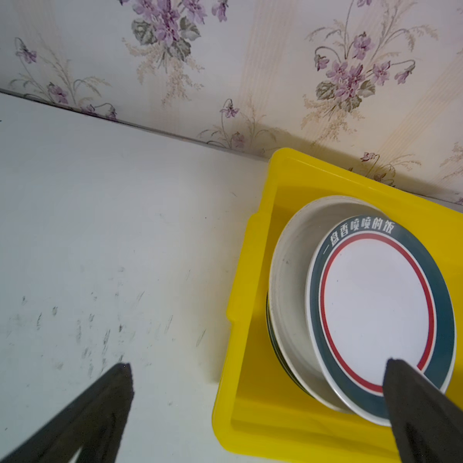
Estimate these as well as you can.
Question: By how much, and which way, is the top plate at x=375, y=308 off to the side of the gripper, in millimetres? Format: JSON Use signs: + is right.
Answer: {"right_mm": 123}

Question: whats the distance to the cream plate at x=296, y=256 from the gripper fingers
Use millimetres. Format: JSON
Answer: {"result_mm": 170}

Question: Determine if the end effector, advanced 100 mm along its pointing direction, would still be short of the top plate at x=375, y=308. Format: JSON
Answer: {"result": true}

